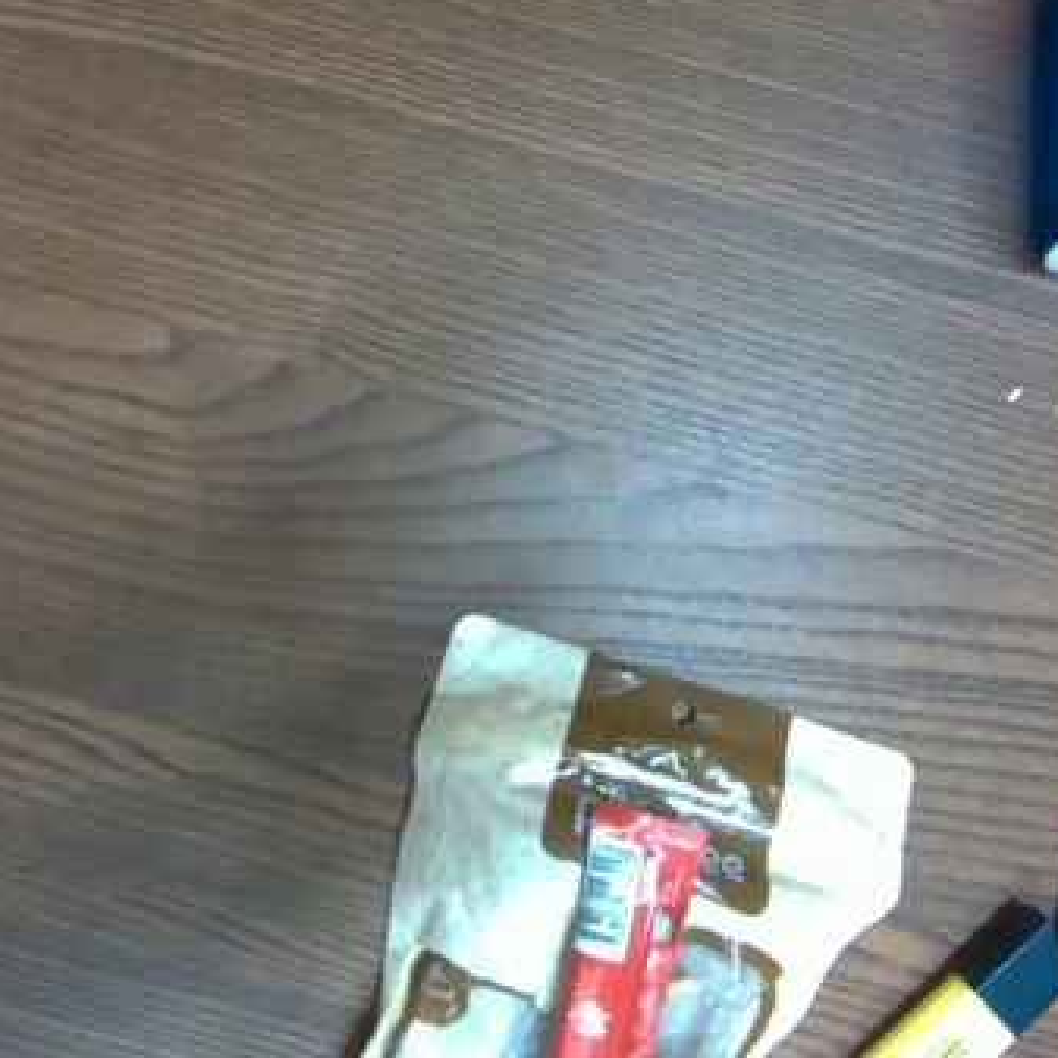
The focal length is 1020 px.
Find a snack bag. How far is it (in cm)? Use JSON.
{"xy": [569, 739], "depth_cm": 31.6}
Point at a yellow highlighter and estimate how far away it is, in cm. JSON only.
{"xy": [987, 999], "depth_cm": 31.3}
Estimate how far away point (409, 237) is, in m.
0.335
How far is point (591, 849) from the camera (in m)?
0.297
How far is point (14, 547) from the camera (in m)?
0.329
